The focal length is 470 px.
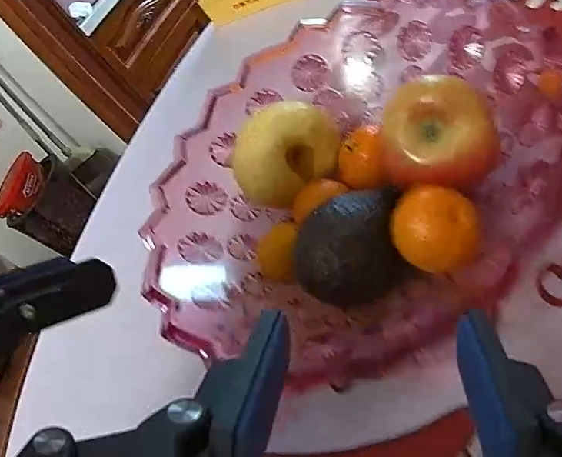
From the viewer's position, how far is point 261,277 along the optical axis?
0.29 metres

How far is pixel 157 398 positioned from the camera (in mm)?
324

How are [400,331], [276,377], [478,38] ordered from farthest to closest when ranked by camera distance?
[478,38] → [400,331] → [276,377]

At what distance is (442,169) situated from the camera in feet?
0.71

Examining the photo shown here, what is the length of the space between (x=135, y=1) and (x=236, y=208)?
4.350ft

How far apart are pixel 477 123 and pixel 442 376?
0.13m

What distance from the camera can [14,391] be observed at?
1169mm

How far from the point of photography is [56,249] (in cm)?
139.3

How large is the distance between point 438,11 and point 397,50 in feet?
0.14

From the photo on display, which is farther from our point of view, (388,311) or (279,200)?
(279,200)

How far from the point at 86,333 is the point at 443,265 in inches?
13.76

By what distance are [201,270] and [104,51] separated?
122.7 cm

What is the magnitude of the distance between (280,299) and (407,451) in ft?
0.36

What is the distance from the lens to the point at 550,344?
0.20m

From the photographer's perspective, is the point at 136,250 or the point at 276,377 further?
the point at 136,250

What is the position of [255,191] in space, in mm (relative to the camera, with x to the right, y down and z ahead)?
(-16, -23, 294)

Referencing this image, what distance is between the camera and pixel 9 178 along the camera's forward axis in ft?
4.12

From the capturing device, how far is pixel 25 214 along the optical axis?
1249 millimetres

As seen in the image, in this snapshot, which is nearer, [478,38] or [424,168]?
[424,168]

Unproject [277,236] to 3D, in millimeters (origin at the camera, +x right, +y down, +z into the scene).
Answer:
(-2, 5, 269)

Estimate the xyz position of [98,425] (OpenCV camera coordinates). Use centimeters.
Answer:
(-15.7, 16.1, 34.7)

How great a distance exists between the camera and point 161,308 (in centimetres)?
25.9

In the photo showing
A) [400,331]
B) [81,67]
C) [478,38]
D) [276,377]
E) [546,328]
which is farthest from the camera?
[81,67]
